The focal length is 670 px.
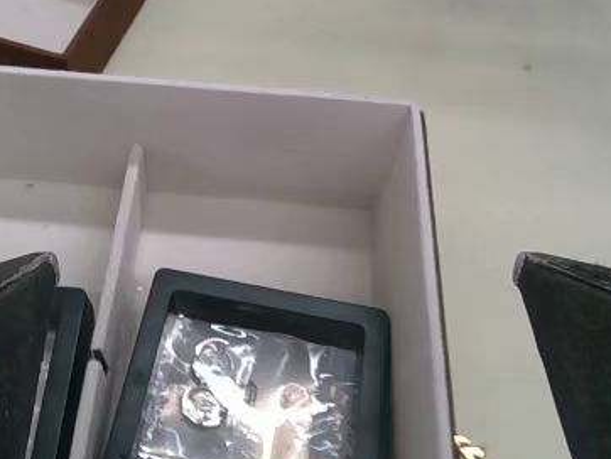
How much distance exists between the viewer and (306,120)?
0.641 ft

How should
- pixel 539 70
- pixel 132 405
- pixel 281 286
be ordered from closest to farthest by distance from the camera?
pixel 132 405
pixel 281 286
pixel 539 70

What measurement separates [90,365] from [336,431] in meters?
0.07

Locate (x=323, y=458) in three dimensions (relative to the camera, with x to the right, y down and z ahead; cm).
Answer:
(0.4, 5.9, 17.5)

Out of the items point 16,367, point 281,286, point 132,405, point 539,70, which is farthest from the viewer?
point 539,70

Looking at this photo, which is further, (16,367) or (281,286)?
(281,286)

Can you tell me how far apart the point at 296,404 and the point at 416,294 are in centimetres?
4.4

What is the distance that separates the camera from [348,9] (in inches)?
11.73

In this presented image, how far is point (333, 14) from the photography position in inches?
11.61

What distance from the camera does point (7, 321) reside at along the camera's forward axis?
78 mm

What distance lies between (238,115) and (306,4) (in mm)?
124

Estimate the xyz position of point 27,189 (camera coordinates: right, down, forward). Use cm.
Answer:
(-9.6, -1.4, 22.2)

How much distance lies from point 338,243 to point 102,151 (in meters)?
0.08

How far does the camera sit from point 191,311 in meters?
0.19

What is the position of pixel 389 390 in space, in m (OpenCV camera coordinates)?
(0.022, 0.043, 0.183)

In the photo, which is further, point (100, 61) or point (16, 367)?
point (100, 61)

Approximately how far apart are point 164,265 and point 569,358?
0.14 meters

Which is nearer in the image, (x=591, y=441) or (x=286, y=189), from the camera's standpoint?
(x=591, y=441)

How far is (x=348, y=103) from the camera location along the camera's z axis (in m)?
0.19

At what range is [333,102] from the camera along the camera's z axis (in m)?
0.19

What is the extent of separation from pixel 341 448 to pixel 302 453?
0.034 feet

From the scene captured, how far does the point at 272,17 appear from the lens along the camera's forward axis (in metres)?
0.29

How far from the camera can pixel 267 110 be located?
193 millimetres
